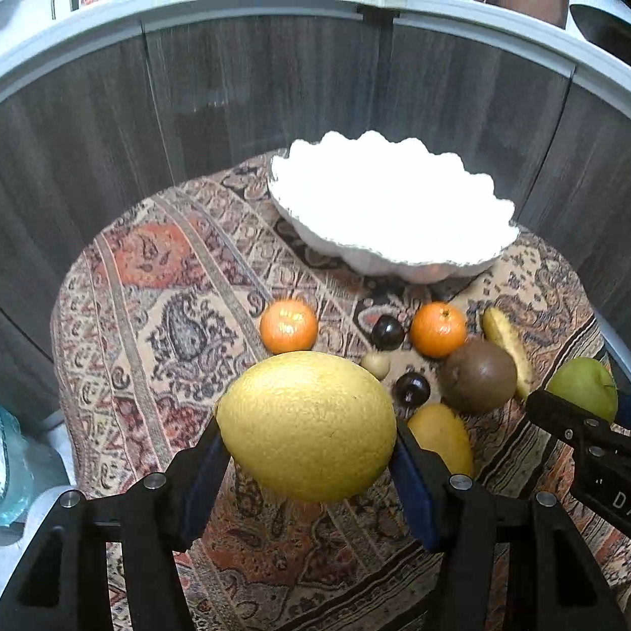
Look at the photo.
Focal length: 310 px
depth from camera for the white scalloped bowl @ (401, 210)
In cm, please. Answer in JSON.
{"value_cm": 35.8}

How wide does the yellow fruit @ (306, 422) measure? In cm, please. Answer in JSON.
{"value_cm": 5.3}

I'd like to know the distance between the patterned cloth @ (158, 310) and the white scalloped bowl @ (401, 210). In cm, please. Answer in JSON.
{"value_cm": 30.9}

